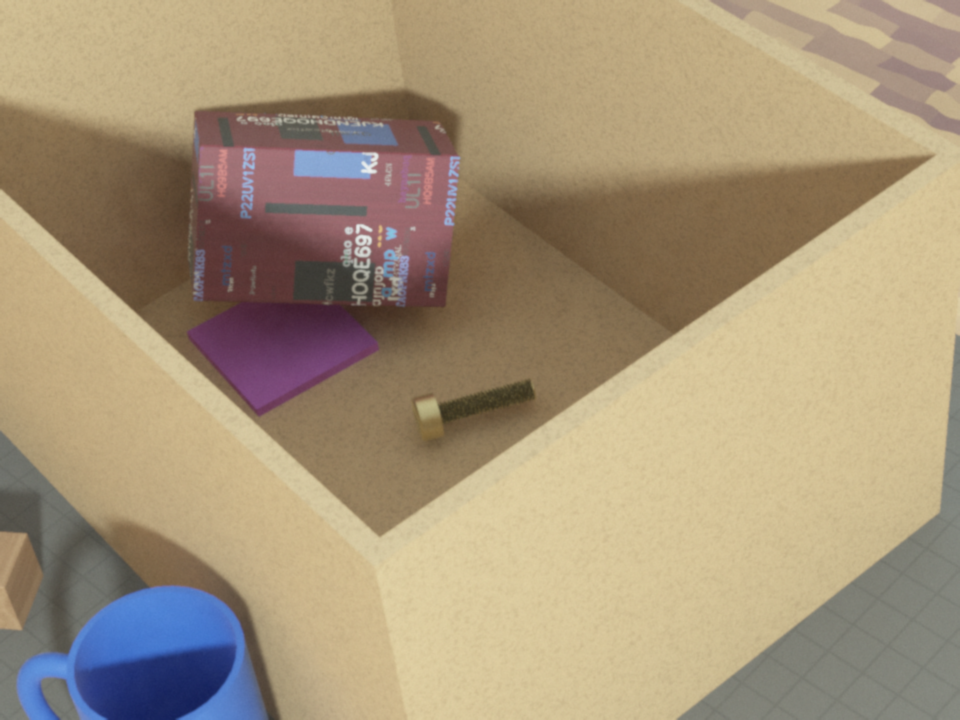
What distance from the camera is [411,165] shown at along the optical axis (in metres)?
1.050

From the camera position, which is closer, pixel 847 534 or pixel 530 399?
pixel 847 534

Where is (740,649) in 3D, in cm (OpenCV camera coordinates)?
(11.5, 12.8, 92.8)

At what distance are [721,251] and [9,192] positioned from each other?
351 mm

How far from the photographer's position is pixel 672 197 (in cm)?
101.3

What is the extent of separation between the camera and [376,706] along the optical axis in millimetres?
803

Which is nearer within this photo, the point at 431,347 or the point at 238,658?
the point at 238,658

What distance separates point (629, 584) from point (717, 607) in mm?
74

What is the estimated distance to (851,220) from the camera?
0.812m

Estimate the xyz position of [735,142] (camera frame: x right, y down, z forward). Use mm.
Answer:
(115, -98, 945)

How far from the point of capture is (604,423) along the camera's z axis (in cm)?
76.2

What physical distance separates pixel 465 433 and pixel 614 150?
15.9cm

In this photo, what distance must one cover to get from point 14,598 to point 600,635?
302 mm

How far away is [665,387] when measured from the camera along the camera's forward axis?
77.6 centimetres

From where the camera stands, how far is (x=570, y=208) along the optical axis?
3.612 feet

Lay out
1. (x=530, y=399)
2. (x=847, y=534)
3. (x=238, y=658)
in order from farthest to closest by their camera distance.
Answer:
(x=530, y=399)
(x=847, y=534)
(x=238, y=658)

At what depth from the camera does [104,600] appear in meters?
1.002
